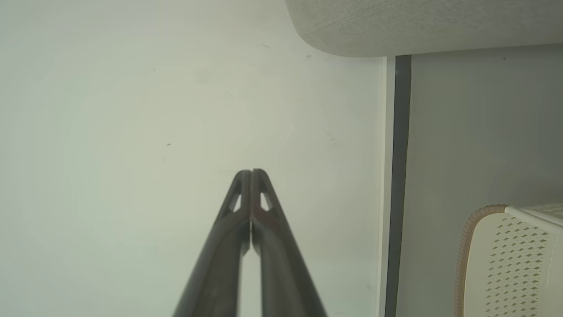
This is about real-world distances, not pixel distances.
Between point x=27, y=107 and point x=98, y=125, the distance is 5.8 inches.
The estimated depth of point x=27, y=107 from the camera is 19.5 inches.
Point x=350, y=309 and point x=228, y=163 are 24.1 inches apart.
The vector from point x=530, y=281 to point x=113, y=167 has a length of 32.5 inches.
The photo places point x=113, y=167 at a depth of 22.1 inches.
Comparing point x=228, y=163 with point x=409, y=308, the object at greater depth is point x=409, y=308.
Of point x=350, y=309 and point x=530, y=281, the one nearer the lens is point x=530, y=281.
